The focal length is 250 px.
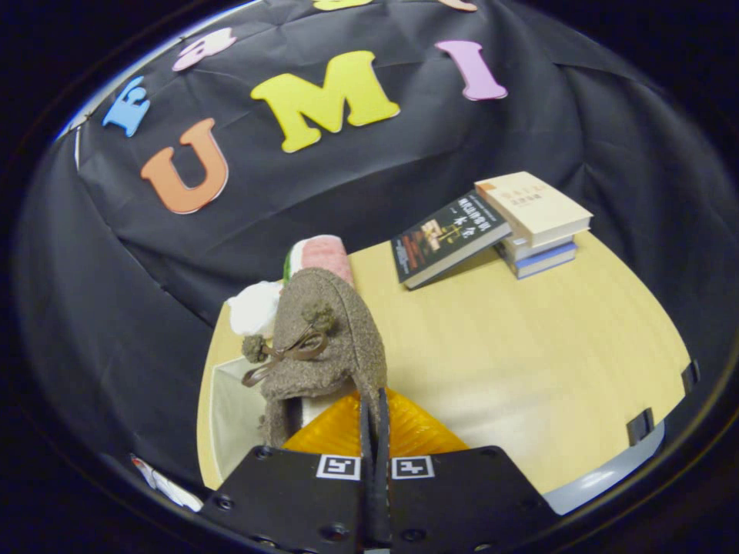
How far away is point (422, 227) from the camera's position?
595mm

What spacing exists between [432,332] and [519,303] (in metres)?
0.186

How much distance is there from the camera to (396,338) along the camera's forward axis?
0.471 meters

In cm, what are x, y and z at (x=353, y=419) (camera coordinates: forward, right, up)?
(10.2, -0.9, -8.0)

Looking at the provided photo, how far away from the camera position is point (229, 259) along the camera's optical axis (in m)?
0.785

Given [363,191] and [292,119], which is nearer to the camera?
[292,119]

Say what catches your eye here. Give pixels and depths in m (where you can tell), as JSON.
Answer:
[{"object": "shoe", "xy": [324, 338]}, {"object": "white box", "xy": [228, 412], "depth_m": 0.303}, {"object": "table", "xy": [540, 362], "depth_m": 0.317}]

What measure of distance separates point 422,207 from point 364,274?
13.18 inches

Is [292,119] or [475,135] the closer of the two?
[292,119]

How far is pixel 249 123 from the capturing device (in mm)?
513

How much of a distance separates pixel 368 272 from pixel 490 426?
49.7 cm

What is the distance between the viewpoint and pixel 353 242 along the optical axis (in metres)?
0.824

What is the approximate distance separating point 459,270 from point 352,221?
0.394m

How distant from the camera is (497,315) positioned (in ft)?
1.379

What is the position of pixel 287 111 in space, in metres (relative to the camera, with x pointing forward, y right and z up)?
(0.511, -0.240, 0.533)

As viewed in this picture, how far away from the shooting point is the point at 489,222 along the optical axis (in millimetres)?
455

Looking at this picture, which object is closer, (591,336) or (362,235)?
(591,336)

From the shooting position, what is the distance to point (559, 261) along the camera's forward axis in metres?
0.425
